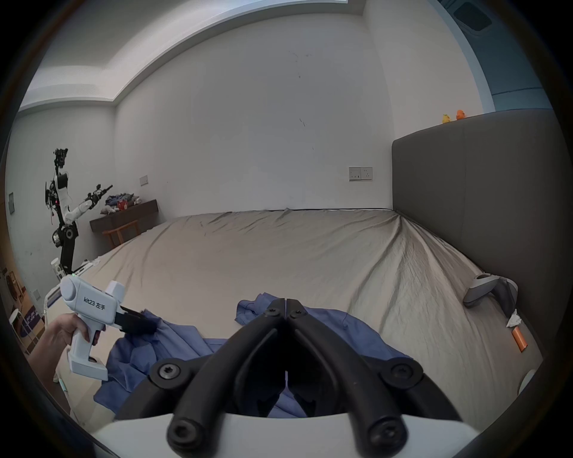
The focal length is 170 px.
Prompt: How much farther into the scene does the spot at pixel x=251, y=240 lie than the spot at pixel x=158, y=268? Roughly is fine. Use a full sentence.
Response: Behind the spot at pixel x=158, y=268, at a greater camera distance, sits the spot at pixel x=251, y=240, by 22 centimetres.

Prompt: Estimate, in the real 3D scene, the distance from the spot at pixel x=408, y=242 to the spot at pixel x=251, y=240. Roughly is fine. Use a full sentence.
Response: distance from the spot at pixel x=408, y=242 to the spot at pixel x=251, y=240 is roughly 69 centimetres

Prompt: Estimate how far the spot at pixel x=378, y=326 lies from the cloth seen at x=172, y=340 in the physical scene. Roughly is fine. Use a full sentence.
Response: The segment joining the cloth seen at x=172, y=340 and the spot at pixel x=378, y=326 has a length of 41 centimetres.

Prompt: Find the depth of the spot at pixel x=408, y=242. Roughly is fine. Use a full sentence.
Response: The distance between the lens and the spot at pixel x=408, y=242 is 57 centimetres.

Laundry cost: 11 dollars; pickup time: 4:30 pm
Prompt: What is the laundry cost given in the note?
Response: 11 dollars

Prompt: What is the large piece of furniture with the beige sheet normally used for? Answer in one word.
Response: Sleeping

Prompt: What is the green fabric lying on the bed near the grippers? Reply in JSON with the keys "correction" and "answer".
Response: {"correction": "The fabric is blue, not green.", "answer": "A crumpled piece of blue cloth, possibly a garment."}

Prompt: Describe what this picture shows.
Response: A fisheye view over a bed with a beige sheet shows a black gripper in front of crumpled blue fabric, a hand holding a white gripper device on the left, and a robot arm standing in the background.

